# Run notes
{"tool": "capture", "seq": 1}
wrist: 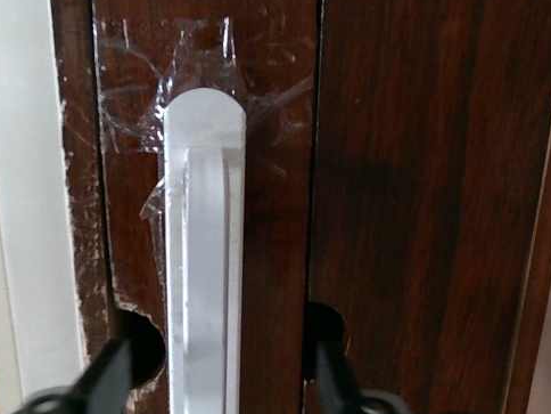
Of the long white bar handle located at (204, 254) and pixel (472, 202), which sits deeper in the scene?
Pixel (472, 202).
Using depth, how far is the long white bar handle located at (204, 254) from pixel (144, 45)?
7.9 cm.
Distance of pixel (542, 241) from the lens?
19.9 cm.
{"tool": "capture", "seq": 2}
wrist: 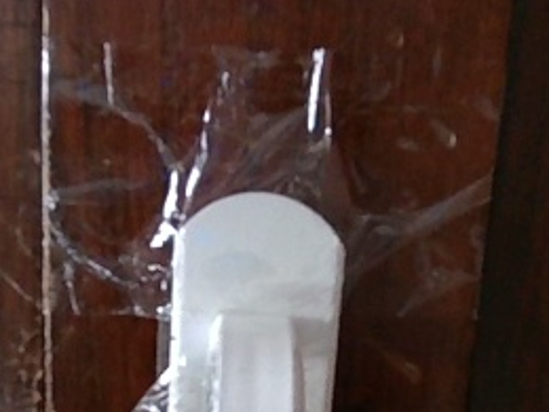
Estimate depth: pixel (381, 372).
16.2 cm.
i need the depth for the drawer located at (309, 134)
15.7 cm.
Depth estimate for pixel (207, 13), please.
15.4 cm.
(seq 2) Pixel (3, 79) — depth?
15.5 cm.
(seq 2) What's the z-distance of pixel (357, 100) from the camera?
15.7 cm.
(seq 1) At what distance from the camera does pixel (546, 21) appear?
17.3 cm.
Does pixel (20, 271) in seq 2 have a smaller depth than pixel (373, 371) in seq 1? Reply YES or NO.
YES.
